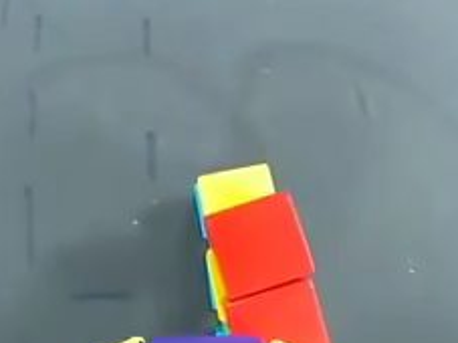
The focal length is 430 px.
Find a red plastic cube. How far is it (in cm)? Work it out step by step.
Position in the image: (255, 237)
Opposite edges: (217, 259), (302, 232)
Apparent size = √((302 − 217)² + (259 − 232)²) = 89 px
True size ≈ 3.0 cm
Distance from the camera = focal length × true size / apparent size = 430 × 3.0 / 89 = 14.5 cm
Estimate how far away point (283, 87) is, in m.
0.280
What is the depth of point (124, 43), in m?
0.289
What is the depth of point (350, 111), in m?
0.276
